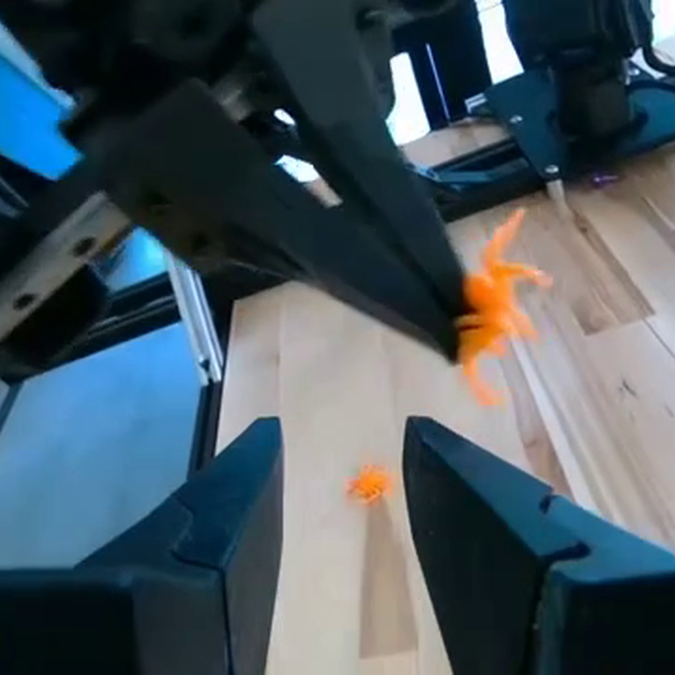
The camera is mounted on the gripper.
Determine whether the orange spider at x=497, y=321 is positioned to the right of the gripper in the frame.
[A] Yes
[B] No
[A]
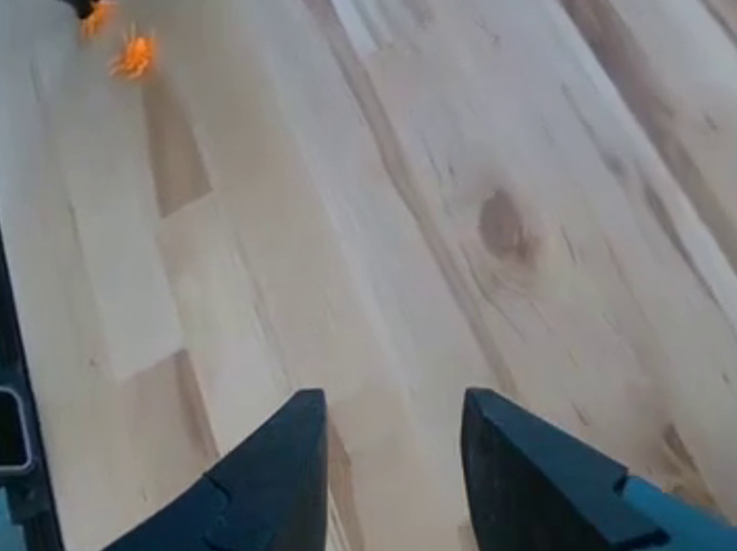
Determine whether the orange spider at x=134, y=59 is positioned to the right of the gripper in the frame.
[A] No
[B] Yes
[A]
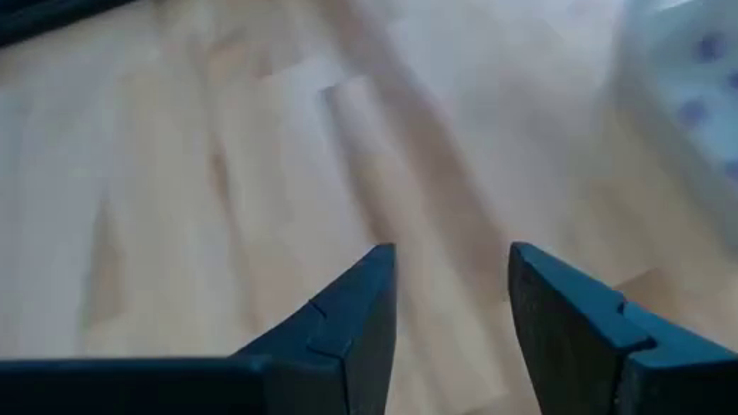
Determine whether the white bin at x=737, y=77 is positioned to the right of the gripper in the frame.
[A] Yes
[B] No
[A]
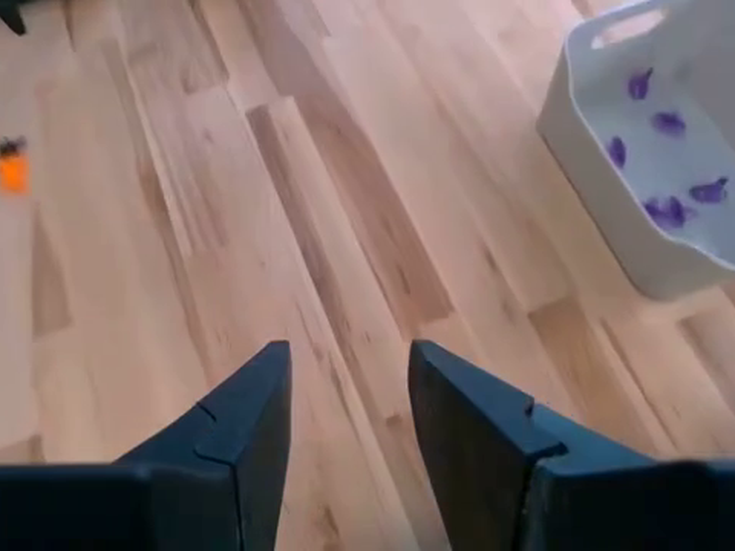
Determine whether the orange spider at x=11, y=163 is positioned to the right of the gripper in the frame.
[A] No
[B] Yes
[A]
